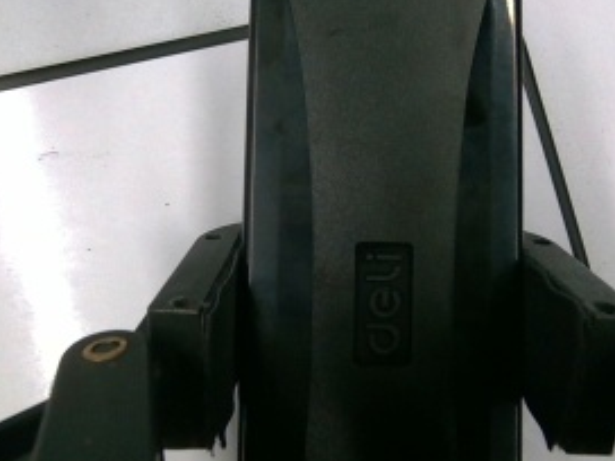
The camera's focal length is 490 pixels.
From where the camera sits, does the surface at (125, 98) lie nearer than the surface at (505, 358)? No
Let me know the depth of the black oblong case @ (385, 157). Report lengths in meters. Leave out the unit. 0.077
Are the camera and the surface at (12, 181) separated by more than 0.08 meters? Yes
